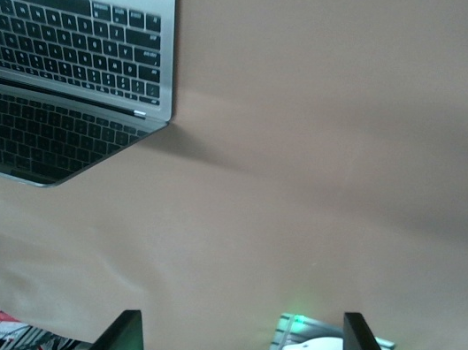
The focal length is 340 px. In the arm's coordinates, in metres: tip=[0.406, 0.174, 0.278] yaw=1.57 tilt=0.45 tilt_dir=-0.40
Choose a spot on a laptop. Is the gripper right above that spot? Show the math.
Laptop: pixel (78, 54)
Spot straight below the gripper: (300, 126)
Error right in the picture ~ -0.266 m
Error up in the picture ~ 0.077 m
Picture right, in the arm's axes = (cos(yaw), sin(yaw)) = (cos(1.57), sin(1.57)) = (0.001, 1.000)
Picture up, in the arm's axes = (-sin(yaw), cos(yaw)) = (-1.000, 0.001)
Move = error right * picture right + error up * picture up = -0.266 * (0.001, 1.000) + 0.077 * (-1.000, 0.001) = (-0.077, -0.266) m
New position = tip + move = (0.406, 0.174) + (-0.077, -0.266) = (0.329, -0.092) m
Length of the move = sqrt((-0.077)**2 + (-0.266)**2) = 0.277 m
Lined up (within 0.02 m)? 0.277 >= 0.02, so no
